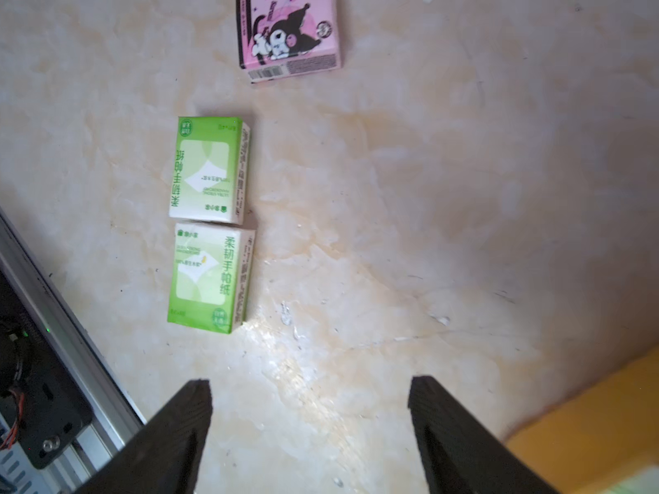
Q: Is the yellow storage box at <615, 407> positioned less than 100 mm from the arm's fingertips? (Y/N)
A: N
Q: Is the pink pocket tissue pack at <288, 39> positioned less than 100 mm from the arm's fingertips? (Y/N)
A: N
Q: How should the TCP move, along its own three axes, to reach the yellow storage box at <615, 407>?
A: right by 185 mm / down by 68 mm / forward by 46 mm
